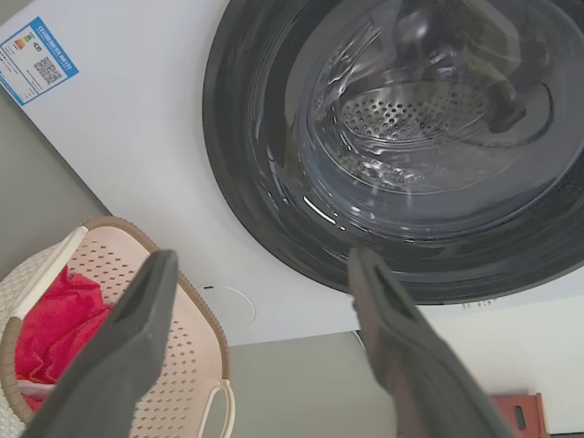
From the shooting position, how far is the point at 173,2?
45.6cm

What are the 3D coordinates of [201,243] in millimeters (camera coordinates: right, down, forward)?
(-139, 38, 662)

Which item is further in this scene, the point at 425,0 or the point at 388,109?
the point at 388,109

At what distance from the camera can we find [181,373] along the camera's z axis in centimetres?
60.2

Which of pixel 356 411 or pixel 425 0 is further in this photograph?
pixel 356 411

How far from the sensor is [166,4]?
45.8 cm

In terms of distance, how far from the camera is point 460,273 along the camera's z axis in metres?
0.600

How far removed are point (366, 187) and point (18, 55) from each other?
480mm

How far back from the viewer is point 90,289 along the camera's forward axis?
1.847 feet

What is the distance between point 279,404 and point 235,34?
84.6 cm

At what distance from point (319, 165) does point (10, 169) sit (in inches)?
16.40

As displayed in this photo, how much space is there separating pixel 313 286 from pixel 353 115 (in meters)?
0.276

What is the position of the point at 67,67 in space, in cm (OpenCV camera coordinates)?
(-27.7, -18.8, 52.3)

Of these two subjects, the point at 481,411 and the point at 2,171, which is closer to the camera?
the point at 481,411

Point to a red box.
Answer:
(522, 415)

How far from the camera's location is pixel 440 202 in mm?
597

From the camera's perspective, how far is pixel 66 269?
53.9 cm

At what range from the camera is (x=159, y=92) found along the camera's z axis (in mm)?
520
